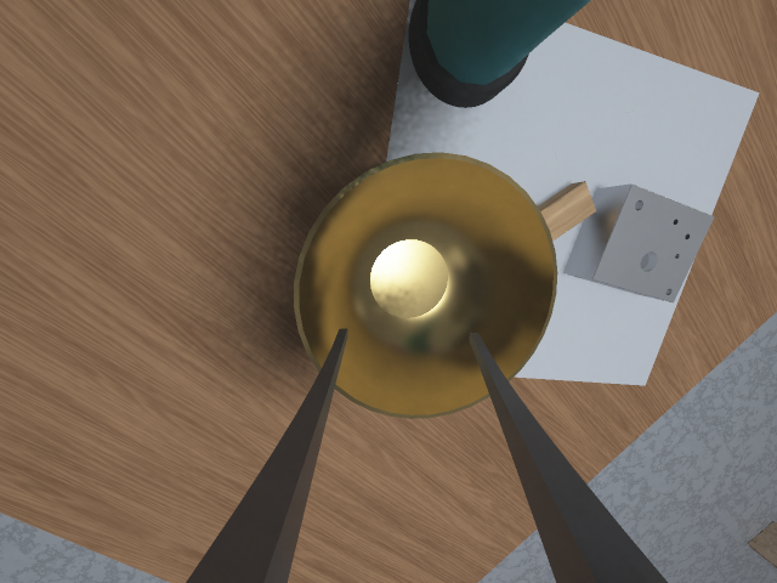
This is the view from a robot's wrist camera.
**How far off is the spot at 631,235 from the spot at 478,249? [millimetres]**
133

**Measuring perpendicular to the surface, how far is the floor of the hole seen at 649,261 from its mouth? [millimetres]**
7

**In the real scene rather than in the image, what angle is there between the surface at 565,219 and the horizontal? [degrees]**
0

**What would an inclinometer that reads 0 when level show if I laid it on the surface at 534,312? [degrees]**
80

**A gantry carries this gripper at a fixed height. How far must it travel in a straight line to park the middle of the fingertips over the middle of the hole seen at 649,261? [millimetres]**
236

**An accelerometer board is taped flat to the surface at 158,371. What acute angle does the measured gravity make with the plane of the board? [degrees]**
90

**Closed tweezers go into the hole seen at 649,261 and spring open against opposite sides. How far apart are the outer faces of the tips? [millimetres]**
18

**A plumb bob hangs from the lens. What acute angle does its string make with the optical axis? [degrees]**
16

